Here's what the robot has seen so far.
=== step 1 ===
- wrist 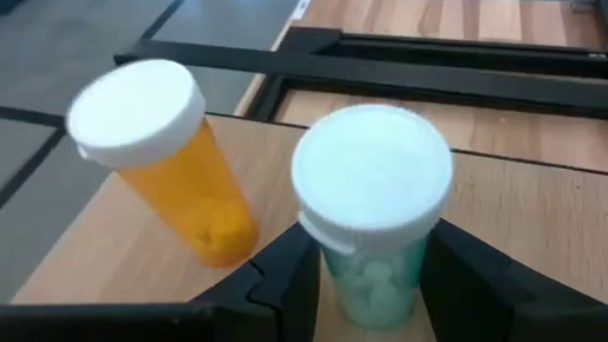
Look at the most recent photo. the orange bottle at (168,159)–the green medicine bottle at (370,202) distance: 44 millimeters
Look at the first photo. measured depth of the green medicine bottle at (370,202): 56 millimeters
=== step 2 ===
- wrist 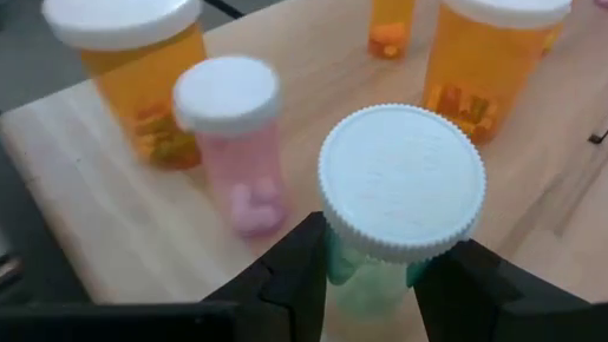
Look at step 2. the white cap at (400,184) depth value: 71 millimeters
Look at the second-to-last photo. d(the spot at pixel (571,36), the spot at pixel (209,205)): 416 millimeters
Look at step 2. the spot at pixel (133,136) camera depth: 153 millimeters
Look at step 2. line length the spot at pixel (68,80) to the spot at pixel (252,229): 1990 millimeters
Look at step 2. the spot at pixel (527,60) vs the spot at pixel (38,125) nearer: The spot at pixel (527,60)
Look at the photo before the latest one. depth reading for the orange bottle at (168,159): 78 millimeters
